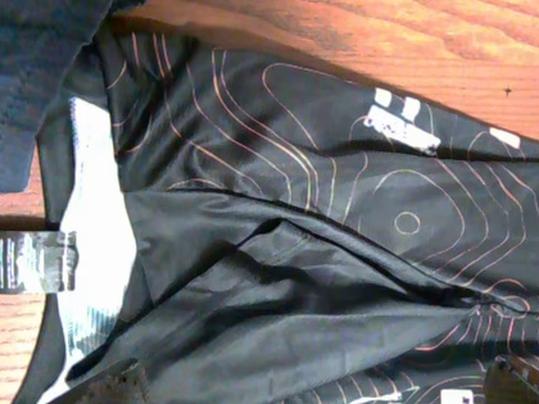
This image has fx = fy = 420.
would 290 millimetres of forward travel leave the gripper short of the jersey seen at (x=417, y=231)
no
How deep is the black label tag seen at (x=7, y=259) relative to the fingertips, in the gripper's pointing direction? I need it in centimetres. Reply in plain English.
Only counting the approach direction, the black label tag seen at (x=7, y=259) is forward of the fingertip plane by 9.5 centimetres.
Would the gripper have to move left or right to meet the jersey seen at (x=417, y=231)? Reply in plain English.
To line up with the jersey seen at (x=417, y=231), the gripper must shift right.
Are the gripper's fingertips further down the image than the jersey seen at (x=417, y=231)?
Yes.
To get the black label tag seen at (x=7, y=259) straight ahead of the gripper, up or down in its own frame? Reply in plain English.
To aim directly at the black label tag seen at (x=7, y=259), the end effector must shift, in its own frame, down.
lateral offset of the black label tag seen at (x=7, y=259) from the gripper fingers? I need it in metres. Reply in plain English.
The lateral shift required before the jaws line up with the black label tag seen at (x=7, y=259) is 0.143 metres to the left.
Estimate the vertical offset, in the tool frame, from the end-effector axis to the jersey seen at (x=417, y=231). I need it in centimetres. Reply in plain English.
The TCP, moving up or down in the tool frame to center on the jersey seen at (x=417, y=231), needs to go 3.8 centimetres down.
